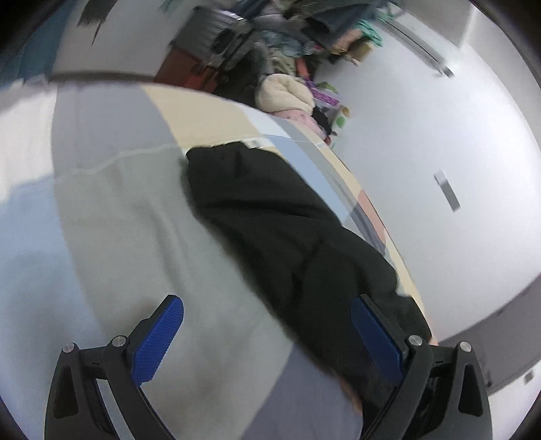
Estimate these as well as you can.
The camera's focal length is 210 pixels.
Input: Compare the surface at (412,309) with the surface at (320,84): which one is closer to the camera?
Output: The surface at (412,309).
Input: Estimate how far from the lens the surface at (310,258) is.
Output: 209 mm.
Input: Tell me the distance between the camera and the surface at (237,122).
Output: 385 mm.
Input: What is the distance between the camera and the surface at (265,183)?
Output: 224 mm.
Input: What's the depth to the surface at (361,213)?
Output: 640 mm.
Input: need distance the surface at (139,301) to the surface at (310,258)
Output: 162 mm.
